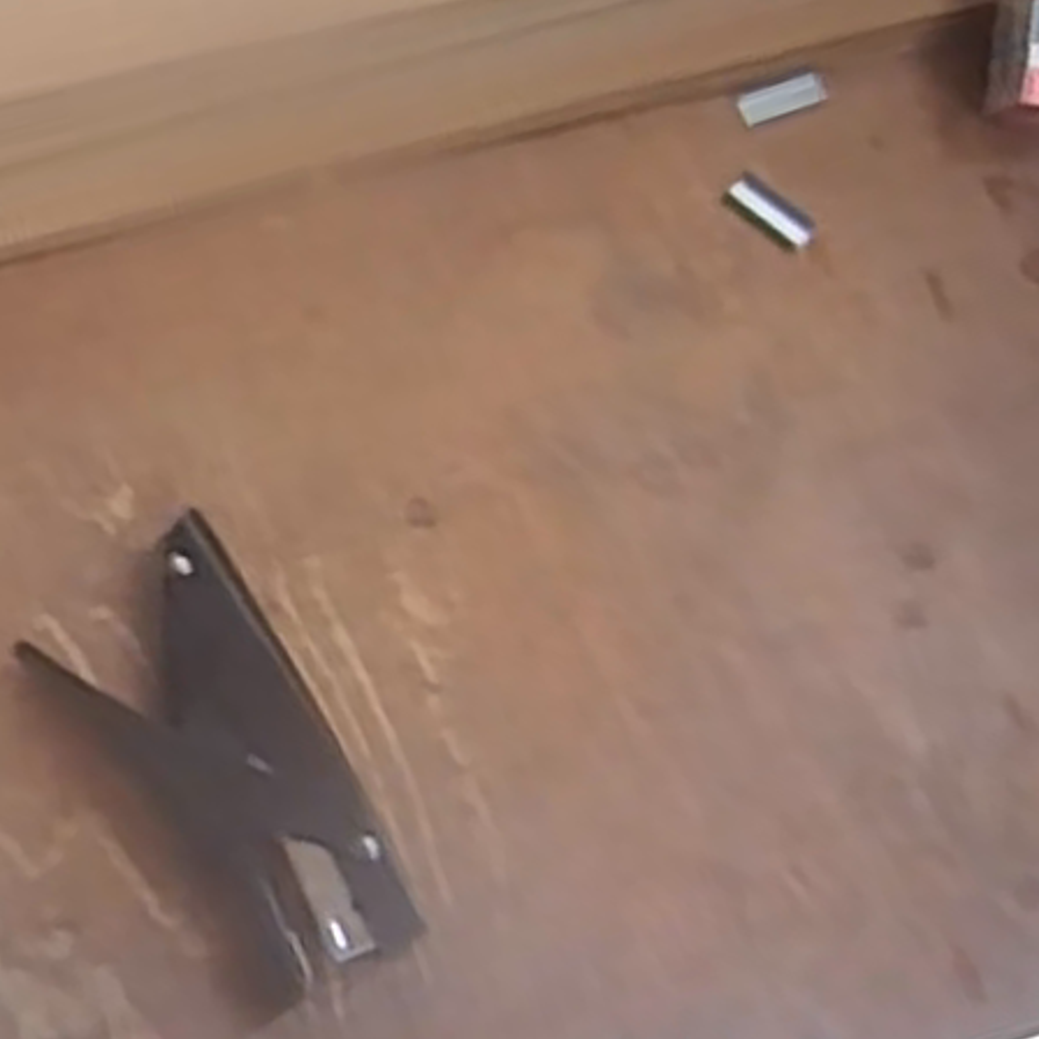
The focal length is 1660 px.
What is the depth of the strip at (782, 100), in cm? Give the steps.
Edge pixels: (738, 114), (825, 84)
True size ≈ 3.6 cm
Apparent size = √((825 - 738)² + (114 - 84)²) = 92 px
Depth = focal length × true size / apparent size = 1660 × 3.6 / 92 = 65.0 cm
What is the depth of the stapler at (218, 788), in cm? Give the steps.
Edge pixels: (151, 559), (423, 934)
True size ≈ 14.8 cm
Apparent size = √((423 - 151)² + (934 - 559)²) = 463 px
Depth = focal length × true size / apparent size = 1660 × 14.8 / 463 = 53.1 cm
